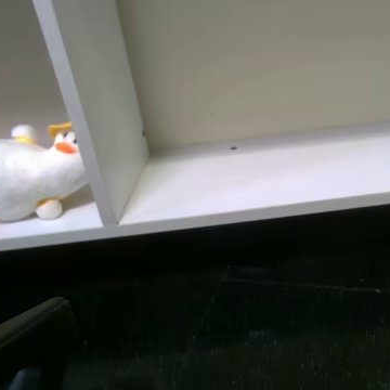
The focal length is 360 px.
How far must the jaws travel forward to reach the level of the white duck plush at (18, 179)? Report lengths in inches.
8.2 inches
